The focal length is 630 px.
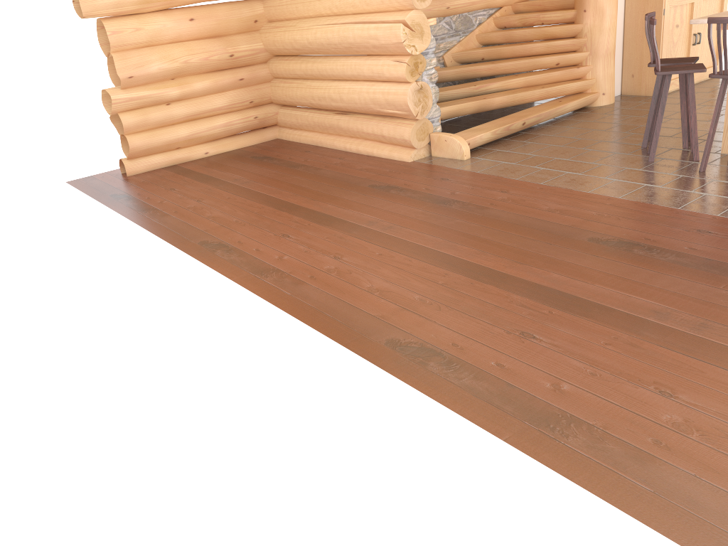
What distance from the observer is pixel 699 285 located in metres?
3.80

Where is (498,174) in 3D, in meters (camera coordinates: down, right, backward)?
(-1.01, 1.38, -6.45)

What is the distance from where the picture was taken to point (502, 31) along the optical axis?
9.05 m

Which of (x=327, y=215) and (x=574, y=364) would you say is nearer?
(x=574, y=364)

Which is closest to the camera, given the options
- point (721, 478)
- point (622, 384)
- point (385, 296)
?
point (721, 478)

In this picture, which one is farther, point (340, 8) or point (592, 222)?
point (340, 8)

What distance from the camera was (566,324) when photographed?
358 centimetres

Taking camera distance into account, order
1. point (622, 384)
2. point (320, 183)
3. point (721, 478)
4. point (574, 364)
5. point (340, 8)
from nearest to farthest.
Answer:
point (721, 478) → point (622, 384) → point (574, 364) → point (320, 183) → point (340, 8)

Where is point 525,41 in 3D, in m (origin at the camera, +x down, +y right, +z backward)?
(-3.33, 2.32, -9.06)

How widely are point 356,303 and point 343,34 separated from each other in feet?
14.8

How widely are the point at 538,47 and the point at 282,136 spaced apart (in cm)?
389

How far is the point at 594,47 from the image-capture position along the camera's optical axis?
28.4 feet

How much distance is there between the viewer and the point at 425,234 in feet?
16.8

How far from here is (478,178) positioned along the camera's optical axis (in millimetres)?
6422

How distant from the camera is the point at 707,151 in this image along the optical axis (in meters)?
5.66

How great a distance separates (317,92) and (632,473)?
6953 millimetres

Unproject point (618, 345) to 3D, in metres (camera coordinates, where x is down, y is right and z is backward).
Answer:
(0.38, 1.34, -3.32)

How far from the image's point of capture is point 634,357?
320 cm

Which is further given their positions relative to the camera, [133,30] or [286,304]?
[133,30]

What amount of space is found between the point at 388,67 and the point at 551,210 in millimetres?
2883

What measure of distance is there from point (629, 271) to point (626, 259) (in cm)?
18

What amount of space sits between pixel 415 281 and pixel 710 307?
179 cm

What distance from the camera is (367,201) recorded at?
6152 mm
